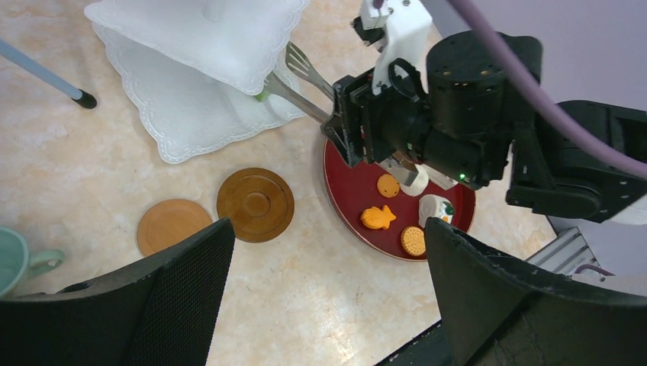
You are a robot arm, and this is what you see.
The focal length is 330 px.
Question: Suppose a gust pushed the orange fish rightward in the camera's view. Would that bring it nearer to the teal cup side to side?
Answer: No

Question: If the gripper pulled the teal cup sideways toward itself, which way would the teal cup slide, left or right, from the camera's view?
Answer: Right

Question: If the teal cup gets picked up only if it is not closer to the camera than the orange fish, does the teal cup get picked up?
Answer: No

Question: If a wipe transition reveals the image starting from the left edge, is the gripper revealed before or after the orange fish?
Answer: Before

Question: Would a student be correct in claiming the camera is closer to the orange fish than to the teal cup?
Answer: No

